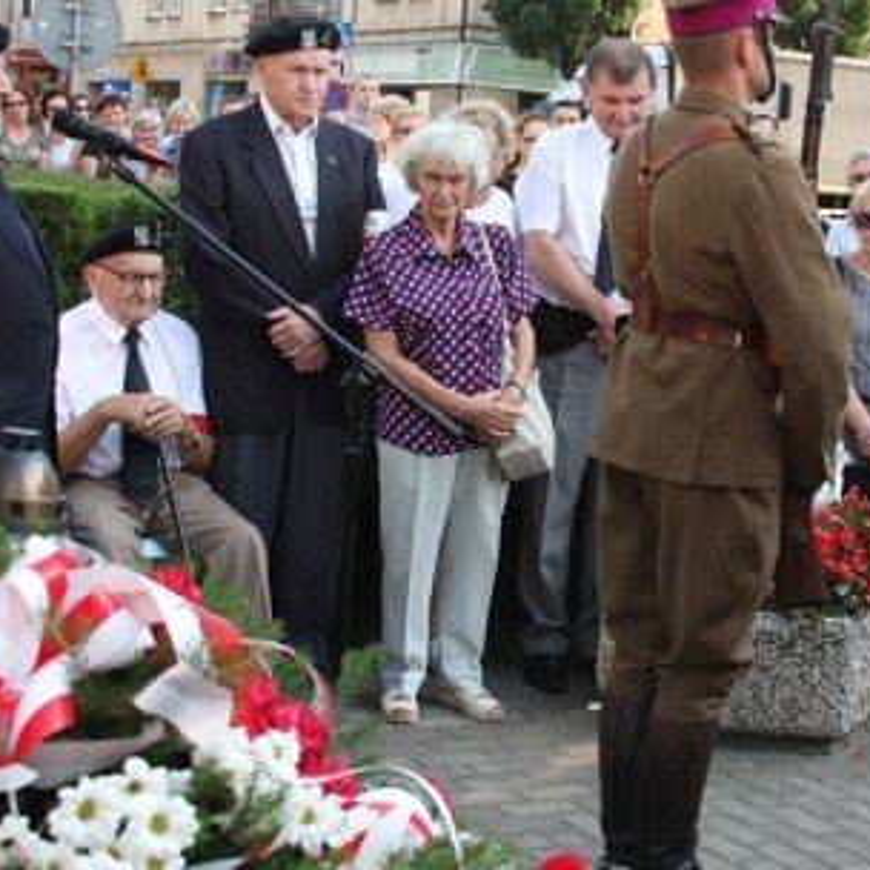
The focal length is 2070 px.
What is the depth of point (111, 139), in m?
5.027
